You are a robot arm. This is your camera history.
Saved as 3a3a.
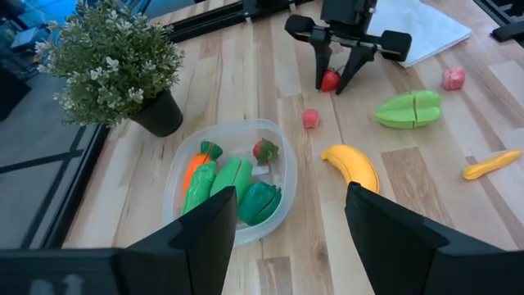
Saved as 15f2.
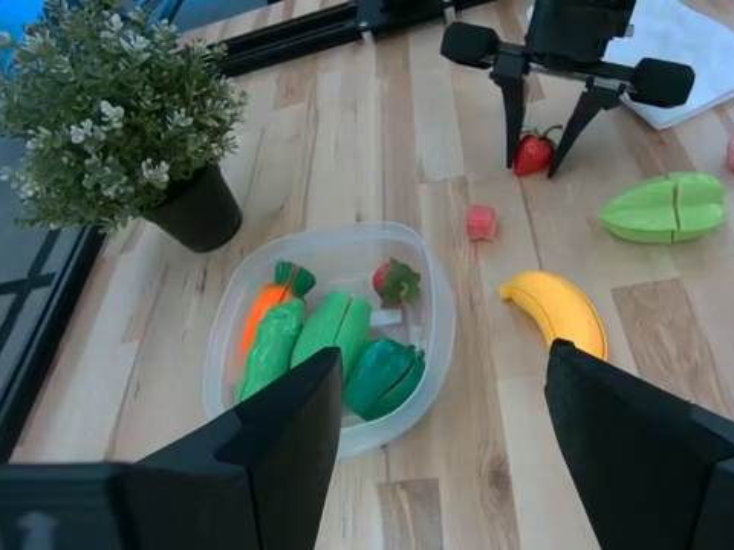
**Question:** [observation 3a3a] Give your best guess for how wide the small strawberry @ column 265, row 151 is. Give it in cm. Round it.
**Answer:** 3 cm

